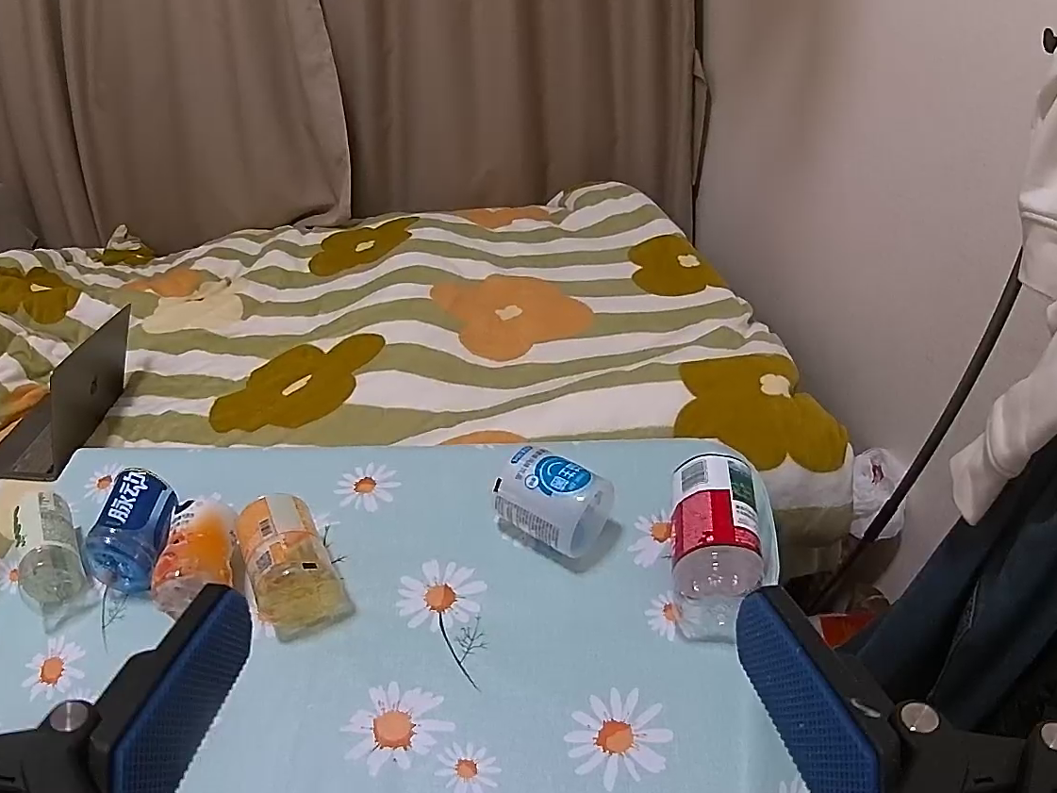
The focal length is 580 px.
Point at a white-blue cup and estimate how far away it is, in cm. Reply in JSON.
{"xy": [554, 501], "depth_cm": 39.2}
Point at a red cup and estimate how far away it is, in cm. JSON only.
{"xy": [715, 540], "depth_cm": 35.0}
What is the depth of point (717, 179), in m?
1.353
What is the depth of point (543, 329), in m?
1.010
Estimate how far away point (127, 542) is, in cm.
37.2
